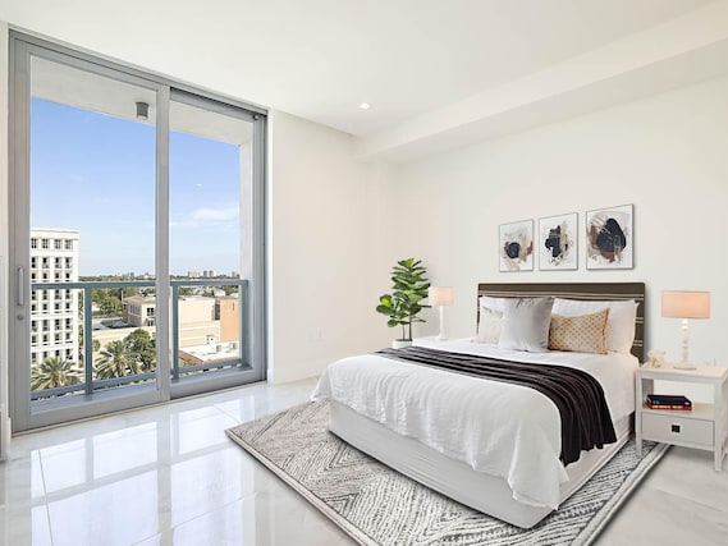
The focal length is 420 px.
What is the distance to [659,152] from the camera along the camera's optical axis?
357 cm

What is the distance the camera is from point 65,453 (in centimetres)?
276

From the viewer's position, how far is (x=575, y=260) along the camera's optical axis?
4060 millimetres

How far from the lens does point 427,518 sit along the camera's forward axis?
204cm

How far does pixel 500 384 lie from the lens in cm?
228

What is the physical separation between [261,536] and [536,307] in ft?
8.41

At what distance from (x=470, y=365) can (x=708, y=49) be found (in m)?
2.64

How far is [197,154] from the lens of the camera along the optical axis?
4359 millimetres

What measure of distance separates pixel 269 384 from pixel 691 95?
4.61 meters

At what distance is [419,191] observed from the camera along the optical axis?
546cm

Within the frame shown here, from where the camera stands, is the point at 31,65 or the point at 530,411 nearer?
the point at 530,411

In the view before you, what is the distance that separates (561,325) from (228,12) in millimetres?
3356

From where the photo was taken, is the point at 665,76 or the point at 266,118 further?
the point at 266,118

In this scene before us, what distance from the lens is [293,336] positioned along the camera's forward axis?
4759 millimetres

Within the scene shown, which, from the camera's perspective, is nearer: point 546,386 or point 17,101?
point 546,386

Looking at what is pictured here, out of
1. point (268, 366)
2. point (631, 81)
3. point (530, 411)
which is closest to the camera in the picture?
point (530, 411)

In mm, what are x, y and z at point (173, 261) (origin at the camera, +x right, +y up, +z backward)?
(-1887, 114, -4072)

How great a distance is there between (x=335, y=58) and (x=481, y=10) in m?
1.18

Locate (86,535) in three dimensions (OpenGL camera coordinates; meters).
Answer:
(-1.29, -1.22, -1.89)

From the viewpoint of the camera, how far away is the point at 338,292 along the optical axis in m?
5.21

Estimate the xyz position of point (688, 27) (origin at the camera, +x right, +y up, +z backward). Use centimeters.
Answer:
(217, 164, -290)

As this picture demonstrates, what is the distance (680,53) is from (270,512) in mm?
3856

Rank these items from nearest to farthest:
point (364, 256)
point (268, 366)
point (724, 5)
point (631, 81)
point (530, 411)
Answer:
point (530, 411) → point (724, 5) → point (631, 81) → point (268, 366) → point (364, 256)
